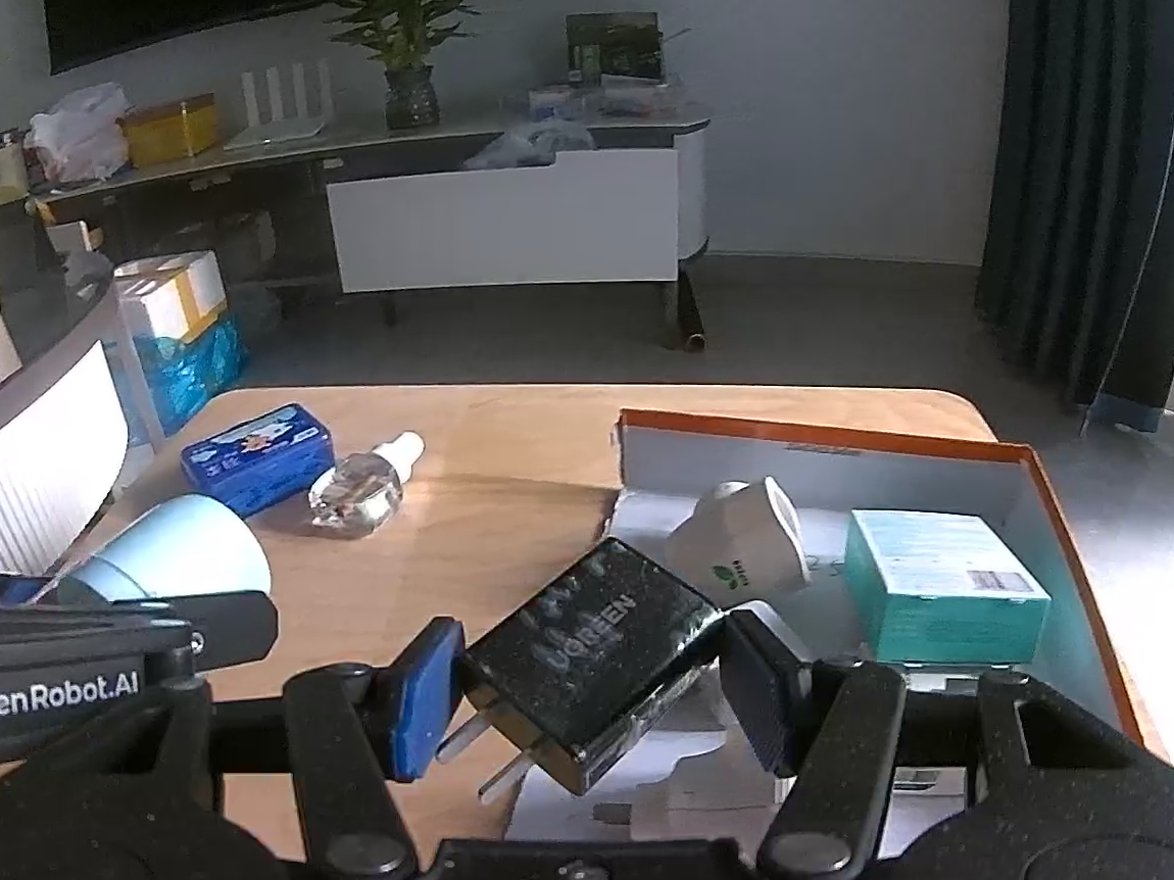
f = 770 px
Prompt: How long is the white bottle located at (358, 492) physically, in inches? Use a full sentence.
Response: Based on the photo, the length of the white bottle located at (358, 492) is estimated at 3.1 inches.

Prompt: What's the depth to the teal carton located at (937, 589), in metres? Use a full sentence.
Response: The estimated depth of the teal carton located at (937, 589) from the camera is 0.253 metres.

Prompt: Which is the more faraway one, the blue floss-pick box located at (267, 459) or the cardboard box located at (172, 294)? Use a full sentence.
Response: Checking the blue floss-pick box located at (267, 459) against the cardboard box located at (172, 294), the farther from the camera turns out to be the cardboard box.

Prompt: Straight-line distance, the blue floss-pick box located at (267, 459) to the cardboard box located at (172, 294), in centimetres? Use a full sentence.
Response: The blue floss-pick box located at (267, 459) and the cardboard box located at (172, 294) are 98.3 centimetres apart.

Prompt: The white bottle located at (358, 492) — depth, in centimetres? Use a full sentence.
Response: Measured from the camera, the white bottle located at (358, 492) is 38.9 centimetres away.

